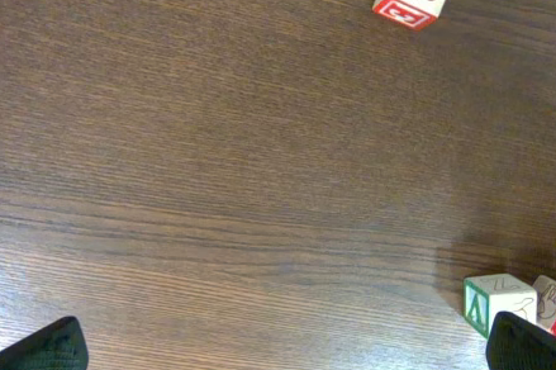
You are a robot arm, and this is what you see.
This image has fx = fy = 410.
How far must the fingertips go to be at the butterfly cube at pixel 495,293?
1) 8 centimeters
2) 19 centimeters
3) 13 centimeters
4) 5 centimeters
2) 19 centimeters
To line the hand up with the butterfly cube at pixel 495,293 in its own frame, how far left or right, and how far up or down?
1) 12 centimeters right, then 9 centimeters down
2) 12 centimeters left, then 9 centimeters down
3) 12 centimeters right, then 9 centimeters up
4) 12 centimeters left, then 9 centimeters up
1) 12 centimeters right, then 9 centimeters down
